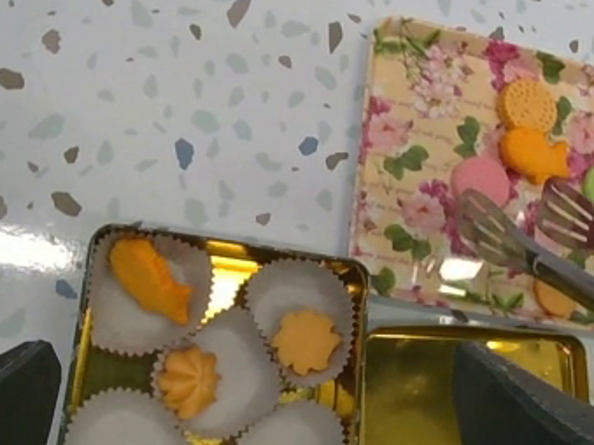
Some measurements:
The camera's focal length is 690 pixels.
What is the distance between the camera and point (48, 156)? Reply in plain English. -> The depth is 442 mm.
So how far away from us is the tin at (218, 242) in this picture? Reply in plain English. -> About 416 mm from the camera.
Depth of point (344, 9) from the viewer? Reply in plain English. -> It's about 523 mm away.
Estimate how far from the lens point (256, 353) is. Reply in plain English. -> The camera is 416 mm from point (256, 353).
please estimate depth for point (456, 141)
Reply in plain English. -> Roughly 518 mm from the viewpoint.
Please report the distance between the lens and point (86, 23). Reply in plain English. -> About 469 mm from the camera.
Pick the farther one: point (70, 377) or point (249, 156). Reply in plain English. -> That would be point (249, 156).
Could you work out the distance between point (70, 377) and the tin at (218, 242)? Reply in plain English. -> Somewhere around 115 mm.
